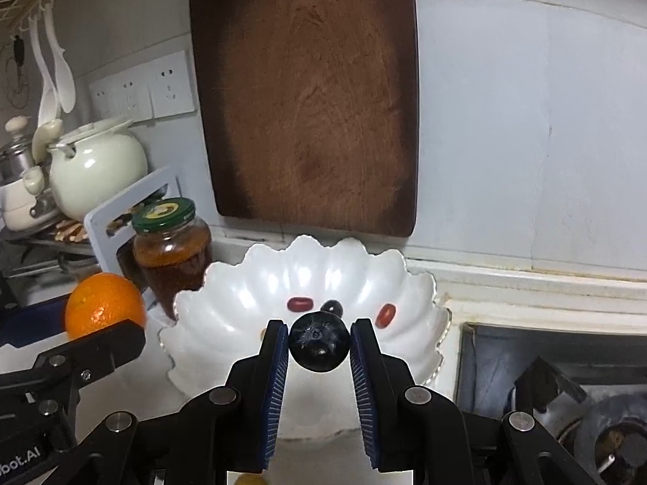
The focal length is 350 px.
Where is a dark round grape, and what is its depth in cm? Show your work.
Position in the image: (318, 337)
Edge pixels: (319, 311), (319, 372)
Size in pixels = 372 - 311 = 61 px
Real size ≈ 2.2 cm
Depth = focal length · real size / size in pixels = 350 · 2.2 / 61 = 12.6 cm
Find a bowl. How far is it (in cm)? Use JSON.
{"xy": [221, 325], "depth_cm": 38.8}
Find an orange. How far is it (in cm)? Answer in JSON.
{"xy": [104, 299], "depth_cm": 13.4}
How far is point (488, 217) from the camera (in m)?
0.374
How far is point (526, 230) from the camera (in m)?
0.361
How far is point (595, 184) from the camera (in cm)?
30.0
